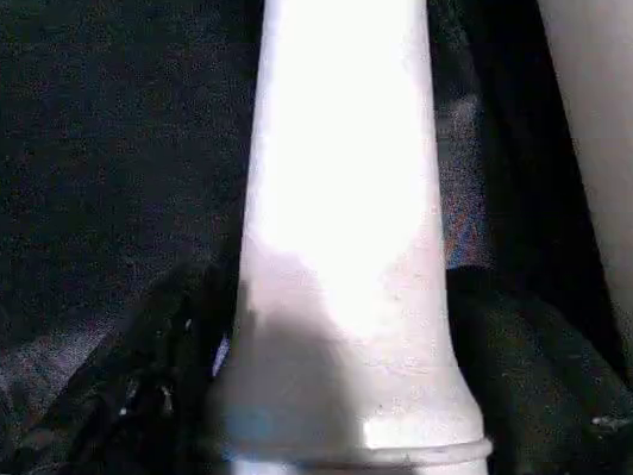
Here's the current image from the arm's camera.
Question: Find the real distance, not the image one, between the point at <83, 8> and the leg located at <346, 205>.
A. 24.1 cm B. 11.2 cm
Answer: B.

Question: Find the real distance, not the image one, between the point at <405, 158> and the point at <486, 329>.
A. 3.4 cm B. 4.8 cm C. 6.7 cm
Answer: A.

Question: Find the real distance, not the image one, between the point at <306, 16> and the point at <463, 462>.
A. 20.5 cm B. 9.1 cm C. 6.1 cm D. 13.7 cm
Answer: B.

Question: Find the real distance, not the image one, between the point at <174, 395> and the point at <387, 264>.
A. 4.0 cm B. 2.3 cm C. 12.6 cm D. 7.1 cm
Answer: A.

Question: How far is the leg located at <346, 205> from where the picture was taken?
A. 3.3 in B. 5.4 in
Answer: A.

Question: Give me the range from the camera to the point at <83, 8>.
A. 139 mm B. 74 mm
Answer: A.

